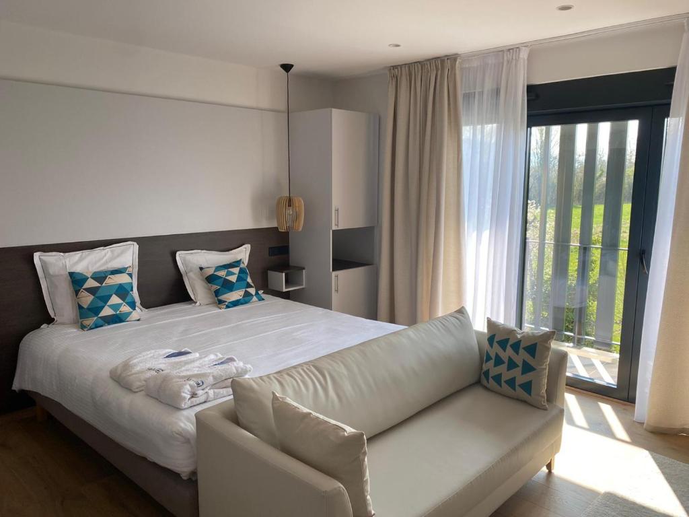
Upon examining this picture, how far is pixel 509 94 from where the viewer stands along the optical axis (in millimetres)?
3941

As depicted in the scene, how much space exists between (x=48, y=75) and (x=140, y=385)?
221 centimetres

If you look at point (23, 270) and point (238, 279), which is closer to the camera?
point (23, 270)

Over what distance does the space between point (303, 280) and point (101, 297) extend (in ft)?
6.02

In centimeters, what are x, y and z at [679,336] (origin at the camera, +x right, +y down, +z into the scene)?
(203, 47, 323)

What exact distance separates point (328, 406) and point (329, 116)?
292cm

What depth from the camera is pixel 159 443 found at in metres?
2.22

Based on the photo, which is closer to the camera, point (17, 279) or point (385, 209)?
point (17, 279)

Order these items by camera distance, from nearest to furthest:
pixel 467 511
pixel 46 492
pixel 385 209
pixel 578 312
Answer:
pixel 467 511, pixel 46 492, pixel 578 312, pixel 385 209

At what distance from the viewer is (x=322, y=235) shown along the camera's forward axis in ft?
15.3

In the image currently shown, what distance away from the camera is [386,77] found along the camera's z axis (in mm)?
4766

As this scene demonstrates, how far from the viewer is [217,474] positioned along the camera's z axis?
6.46 ft

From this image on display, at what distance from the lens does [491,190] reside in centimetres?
416

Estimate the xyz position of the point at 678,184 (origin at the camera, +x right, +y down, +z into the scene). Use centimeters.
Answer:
(198, -44, 317)

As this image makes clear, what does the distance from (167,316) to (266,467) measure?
229 centimetres

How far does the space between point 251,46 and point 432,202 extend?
5.98 feet

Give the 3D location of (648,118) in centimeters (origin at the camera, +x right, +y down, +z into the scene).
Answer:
(200, -92, 350)

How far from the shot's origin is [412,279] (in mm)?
4652

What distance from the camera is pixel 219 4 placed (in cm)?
288

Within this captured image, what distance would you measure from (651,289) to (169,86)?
363 centimetres

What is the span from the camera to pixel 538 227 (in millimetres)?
4086

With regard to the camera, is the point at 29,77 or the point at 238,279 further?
the point at 238,279

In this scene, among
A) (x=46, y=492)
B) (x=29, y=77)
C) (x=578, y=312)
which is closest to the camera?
(x=46, y=492)
